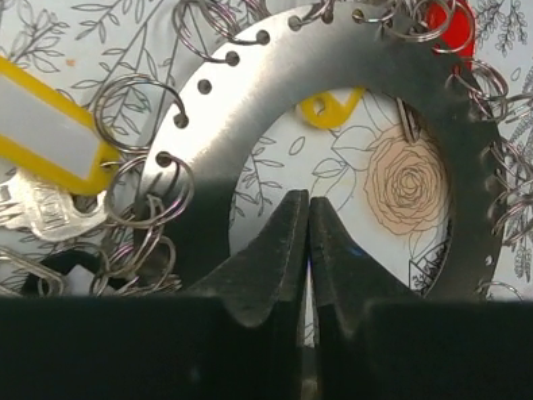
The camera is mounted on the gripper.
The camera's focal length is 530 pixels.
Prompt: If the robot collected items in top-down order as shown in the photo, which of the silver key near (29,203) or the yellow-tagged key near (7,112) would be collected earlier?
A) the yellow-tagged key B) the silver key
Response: A

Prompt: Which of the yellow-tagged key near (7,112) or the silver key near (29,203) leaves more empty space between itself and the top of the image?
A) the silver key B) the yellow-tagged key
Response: A

